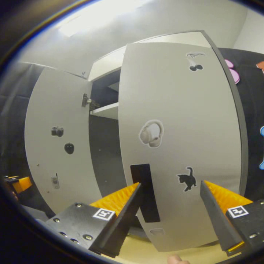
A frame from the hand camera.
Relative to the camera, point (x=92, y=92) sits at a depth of 48.8 centimetres.
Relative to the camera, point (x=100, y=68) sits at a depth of 44.9 centimetres.
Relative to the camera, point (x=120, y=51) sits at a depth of 42.3 centimetres.
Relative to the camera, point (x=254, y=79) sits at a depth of 35.5 centimetres.
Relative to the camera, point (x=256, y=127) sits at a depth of 36.3 centimetres.
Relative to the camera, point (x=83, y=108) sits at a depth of 44.9 centimetres.
